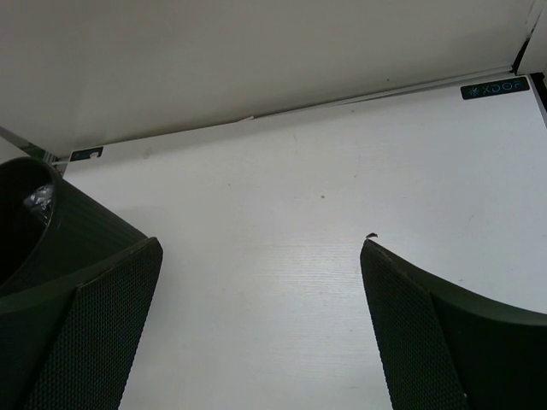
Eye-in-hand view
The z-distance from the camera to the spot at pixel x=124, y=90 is 71.2 cm.
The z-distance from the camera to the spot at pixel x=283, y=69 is 66.1 cm.
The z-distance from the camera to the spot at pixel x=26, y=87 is 70.4 cm.
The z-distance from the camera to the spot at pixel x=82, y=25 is 56.8 cm.
